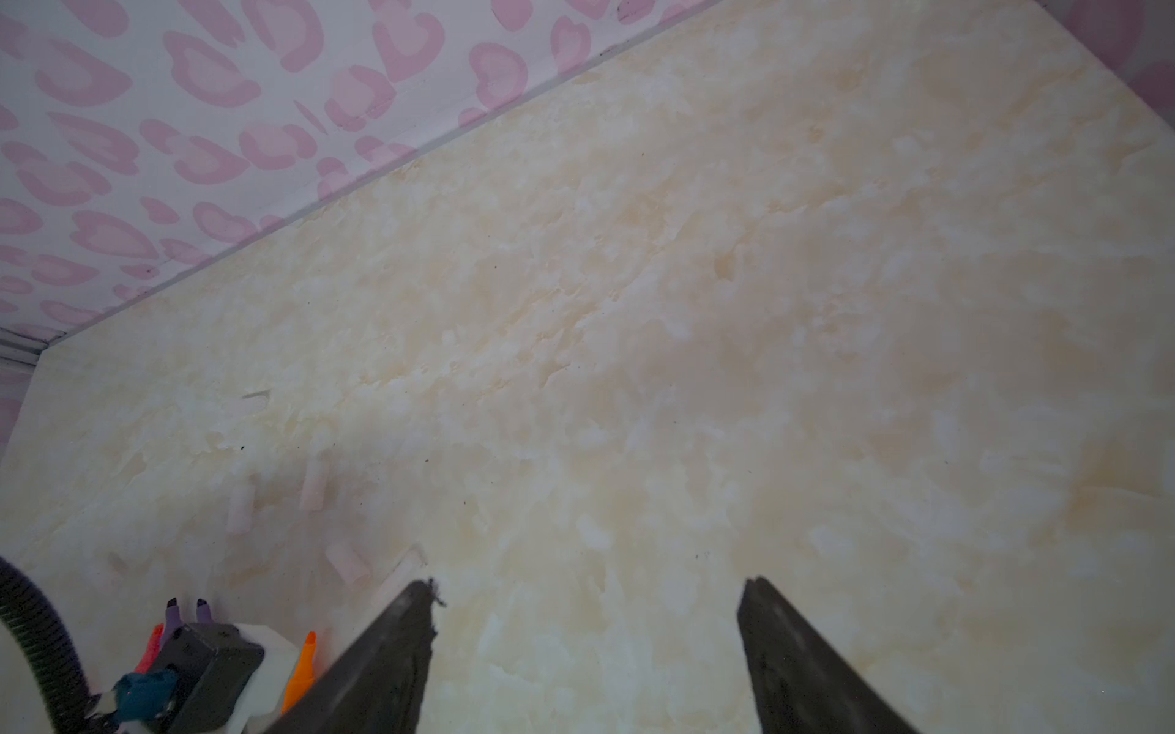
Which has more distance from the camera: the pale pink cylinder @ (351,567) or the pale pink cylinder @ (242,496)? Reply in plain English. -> Probably the pale pink cylinder @ (242,496).
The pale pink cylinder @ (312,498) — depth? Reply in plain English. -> About 13.1 inches.
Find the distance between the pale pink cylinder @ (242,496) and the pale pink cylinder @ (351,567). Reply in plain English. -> 5.9 inches or so.
